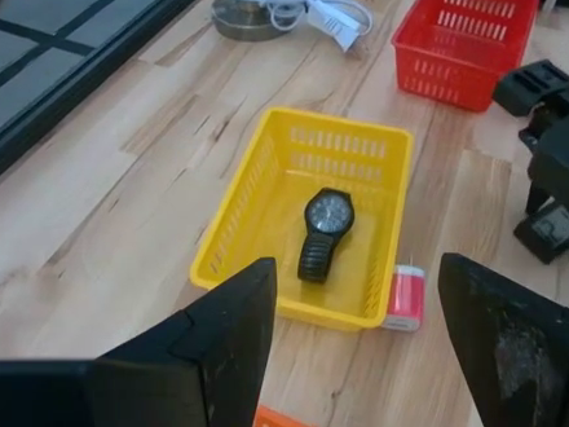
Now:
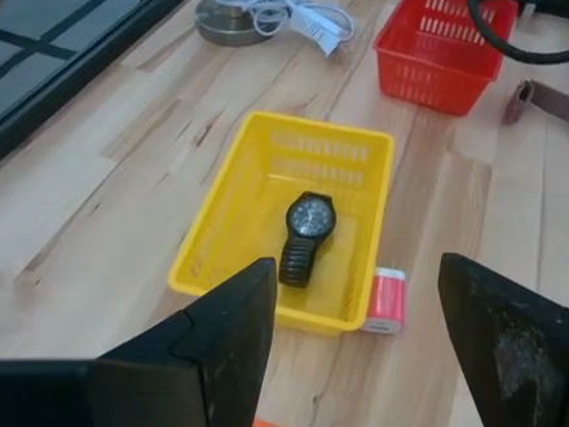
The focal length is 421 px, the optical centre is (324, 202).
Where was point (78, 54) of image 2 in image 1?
[96, 51]
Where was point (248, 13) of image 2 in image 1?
[265, 8]
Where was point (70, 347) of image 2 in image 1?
[92, 339]
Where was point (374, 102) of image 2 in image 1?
[392, 98]
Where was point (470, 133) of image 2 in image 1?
[489, 130]
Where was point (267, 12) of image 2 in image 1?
[283, 7]
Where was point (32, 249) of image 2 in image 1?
[55, 242]
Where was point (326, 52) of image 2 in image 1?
[344, 47]
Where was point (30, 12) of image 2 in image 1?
[46, 7]
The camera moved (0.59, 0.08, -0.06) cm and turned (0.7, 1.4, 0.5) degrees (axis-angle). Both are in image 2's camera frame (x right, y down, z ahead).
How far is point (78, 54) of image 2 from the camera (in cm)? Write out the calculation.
In image 1: (96, 51)
Lens distortion: small
Without the rotation = (96, 51) rotated by (-0.7, -1.4, -0.5) degrees = (82, 57)
Disparity in x = 82 − 78 = 4 px, too small to triangulate
Depth ≈ 42.2 cm
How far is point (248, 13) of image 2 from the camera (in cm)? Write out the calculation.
In image 1: (265, 8)
Lens distortion: small
Without the rotation = (265, 8) rotated by (-0.7, -1.4, -0.5) degrees = (253, 14)
Disparity in x = 253 − 248 = 5 px, too small to triangulate
Depth ≈ 46.1 cm
